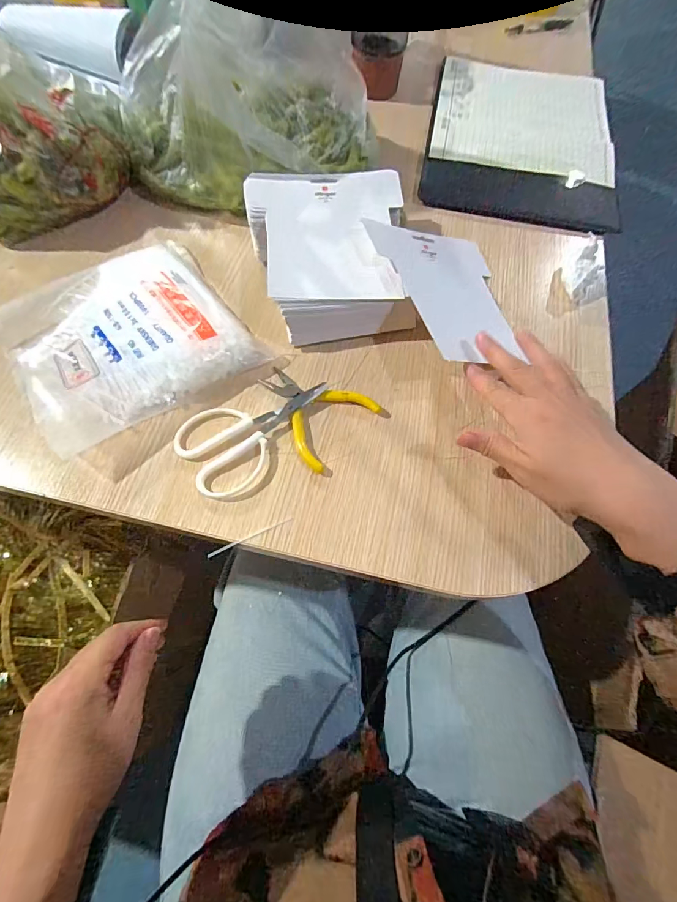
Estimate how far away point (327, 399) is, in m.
0.379
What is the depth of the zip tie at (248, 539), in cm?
33.4
